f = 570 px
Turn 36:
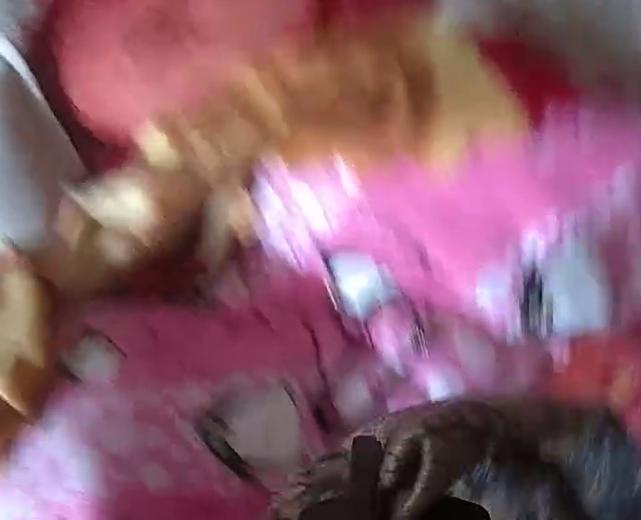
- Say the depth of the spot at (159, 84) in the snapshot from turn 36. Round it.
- Looks like 23 in.
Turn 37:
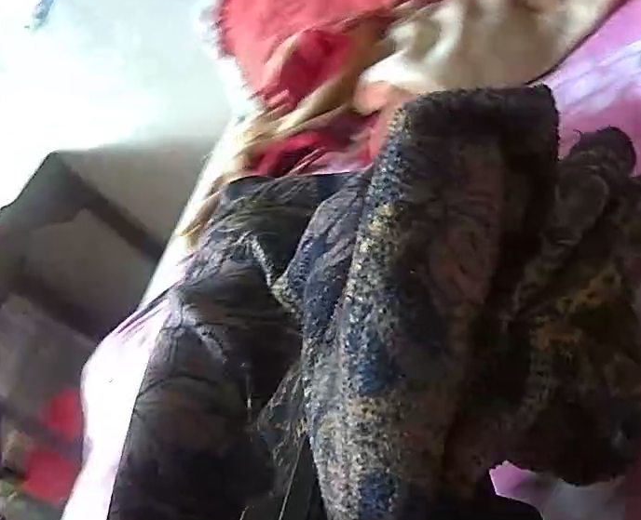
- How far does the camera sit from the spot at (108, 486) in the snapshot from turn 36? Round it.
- Estimated at 9 in.
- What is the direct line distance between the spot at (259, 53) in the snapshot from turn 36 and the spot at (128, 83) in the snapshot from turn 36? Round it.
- Roughly 7 in in a straight line.
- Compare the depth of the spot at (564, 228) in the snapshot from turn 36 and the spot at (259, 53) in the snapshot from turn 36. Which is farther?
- The spot at (259, 53) in the snapshot from turn 36 is further away.
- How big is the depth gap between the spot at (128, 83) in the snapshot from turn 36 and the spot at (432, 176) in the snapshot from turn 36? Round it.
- 14 in, approximately.
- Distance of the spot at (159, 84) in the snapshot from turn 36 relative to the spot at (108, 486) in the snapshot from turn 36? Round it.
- Straight line: 19 in.
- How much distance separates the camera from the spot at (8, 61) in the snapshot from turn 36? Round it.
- 24 in from the camera.
